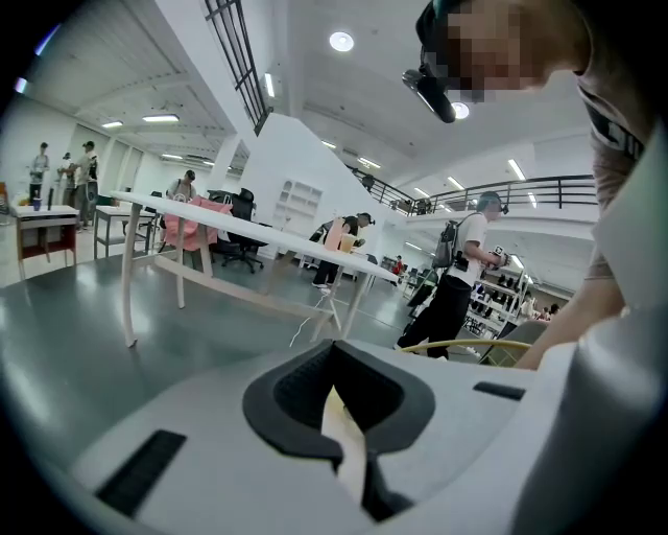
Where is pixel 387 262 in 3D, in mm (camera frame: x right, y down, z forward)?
(2351, -3, 6284)

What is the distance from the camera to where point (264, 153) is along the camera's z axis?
316.6 centimetres

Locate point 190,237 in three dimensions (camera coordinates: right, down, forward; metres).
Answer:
(-1.515, -0.271, 1.336)

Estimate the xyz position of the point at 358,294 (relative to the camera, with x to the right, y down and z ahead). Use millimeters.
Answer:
(96, 111, 541)

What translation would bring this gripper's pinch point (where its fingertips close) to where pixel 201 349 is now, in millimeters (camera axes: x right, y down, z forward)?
(-716, 422, 535)

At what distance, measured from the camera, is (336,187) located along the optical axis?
3.717 metres

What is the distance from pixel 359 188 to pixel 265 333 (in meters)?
4.004

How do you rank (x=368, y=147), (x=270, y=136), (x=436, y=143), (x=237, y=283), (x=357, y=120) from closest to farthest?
(x=237, y=283)
(x=270, y=136)
(x=436, y=143)
(x=357, y=120)
(x=368, y=147)

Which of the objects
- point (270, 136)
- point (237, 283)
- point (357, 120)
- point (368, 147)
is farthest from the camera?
point (368, 147)

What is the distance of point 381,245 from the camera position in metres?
6.246

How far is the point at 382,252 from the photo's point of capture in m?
6.280

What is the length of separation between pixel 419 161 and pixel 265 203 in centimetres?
697.4

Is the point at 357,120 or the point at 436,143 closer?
the point at 436,143

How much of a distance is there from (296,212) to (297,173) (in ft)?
3.128

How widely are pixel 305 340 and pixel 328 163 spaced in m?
3.951

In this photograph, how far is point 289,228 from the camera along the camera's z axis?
142.40 inches

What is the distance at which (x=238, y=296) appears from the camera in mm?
630

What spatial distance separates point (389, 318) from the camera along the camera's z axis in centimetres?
224.9

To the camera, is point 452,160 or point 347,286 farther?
point 452,160

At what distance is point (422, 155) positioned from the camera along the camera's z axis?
17.959ft

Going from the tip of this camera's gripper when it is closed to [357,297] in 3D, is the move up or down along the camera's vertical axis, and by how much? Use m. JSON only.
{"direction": "down", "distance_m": 0.068}

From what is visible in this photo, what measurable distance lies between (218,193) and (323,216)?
7.653 feet

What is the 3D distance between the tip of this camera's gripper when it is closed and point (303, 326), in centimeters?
127.7

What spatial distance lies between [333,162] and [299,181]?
1.036 meters

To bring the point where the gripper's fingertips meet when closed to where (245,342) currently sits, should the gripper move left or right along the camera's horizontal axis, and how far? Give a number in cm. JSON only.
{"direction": "left", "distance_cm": 54.6}

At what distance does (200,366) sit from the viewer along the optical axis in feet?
1.815

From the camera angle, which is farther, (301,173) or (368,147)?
(368,147)
